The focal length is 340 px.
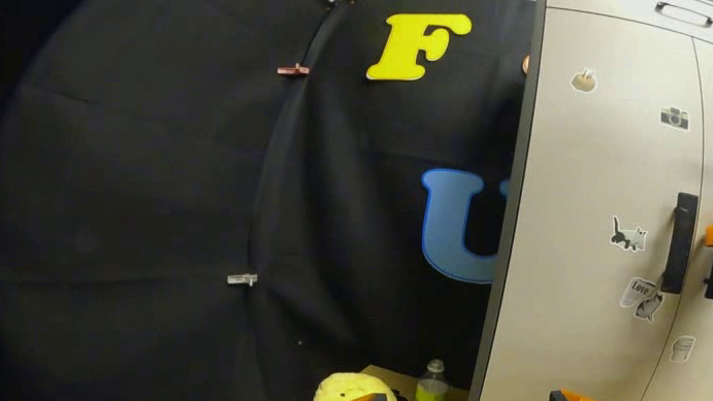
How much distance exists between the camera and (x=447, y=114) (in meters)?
0.826

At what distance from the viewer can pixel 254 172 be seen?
0.895 m

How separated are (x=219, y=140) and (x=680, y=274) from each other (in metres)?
0.961

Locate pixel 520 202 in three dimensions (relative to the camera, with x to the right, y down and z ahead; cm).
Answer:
(20.9, -0.1, 38.7)

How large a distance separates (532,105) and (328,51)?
79.4 cm

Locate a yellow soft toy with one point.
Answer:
(349, 392)

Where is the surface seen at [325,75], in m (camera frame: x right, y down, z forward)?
(-0.121, -0.434, 0.965)

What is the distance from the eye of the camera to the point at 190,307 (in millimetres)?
734

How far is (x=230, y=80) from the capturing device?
31.05 inches

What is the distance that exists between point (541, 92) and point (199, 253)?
2.678 feet

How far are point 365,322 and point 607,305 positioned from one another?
2.274 ft

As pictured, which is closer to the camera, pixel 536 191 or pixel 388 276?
pixel 536 191

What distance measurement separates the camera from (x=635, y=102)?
31.6 cm

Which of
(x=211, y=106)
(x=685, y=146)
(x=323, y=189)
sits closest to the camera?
(x=685, y=146)

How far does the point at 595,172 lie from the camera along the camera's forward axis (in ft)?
1.113

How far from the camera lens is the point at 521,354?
36.4cm

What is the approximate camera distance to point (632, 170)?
1.028 feet

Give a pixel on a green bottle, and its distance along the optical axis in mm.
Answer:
(429,398), 509 mm

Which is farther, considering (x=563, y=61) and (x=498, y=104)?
(x=498, y=104)
